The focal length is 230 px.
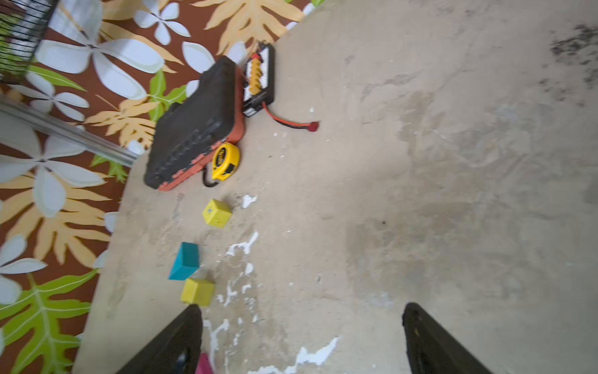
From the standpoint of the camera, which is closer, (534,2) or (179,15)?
(534,2)

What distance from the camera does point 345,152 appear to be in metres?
0.282

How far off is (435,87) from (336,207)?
16.1 cm

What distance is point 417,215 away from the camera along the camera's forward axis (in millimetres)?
213

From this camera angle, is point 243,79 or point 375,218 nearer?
point 375,218

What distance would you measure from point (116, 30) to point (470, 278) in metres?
0.706

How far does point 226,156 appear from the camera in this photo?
0.388 metres

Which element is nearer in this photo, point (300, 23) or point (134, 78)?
point (300, 23)

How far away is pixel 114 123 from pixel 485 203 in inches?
35.18

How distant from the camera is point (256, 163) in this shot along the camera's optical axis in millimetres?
378

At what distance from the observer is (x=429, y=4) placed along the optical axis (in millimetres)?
283

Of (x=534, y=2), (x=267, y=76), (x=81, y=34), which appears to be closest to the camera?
(x=534, y=2)

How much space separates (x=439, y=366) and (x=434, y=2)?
0.359 meters

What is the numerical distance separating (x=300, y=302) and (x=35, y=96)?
0.842 m

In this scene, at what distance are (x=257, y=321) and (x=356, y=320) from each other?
0.127 metres

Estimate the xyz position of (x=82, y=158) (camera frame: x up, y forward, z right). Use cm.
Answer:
(8.3, 71.2, -67.1)

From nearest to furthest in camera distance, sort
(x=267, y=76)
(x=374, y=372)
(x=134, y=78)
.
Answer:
(x=374, y=372) < (x=267, y=76) < (x=134, y=78)

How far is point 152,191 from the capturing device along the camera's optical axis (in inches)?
23.62

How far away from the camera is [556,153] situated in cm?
17.0

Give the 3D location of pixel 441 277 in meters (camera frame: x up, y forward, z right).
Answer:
(-0.070, 0.186, 0.118)

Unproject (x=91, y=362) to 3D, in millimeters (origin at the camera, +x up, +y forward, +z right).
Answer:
(-349, 486, -441)

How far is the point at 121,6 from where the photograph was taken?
17.56 inches

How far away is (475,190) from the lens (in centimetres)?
19.2
